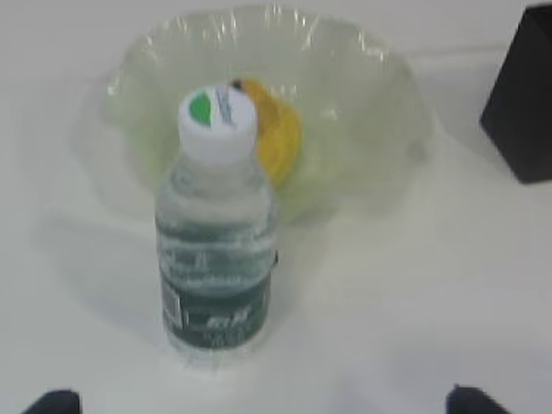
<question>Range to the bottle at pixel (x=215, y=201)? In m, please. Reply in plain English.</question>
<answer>The estimated depth of the bottle at pixel (x=215, y=201) from the camera is 0.311 m.</answer>
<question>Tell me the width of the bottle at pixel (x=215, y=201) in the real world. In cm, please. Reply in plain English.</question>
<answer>The bottle at pixel (x=215, y=201) measures 5.5 cm across.</answer>
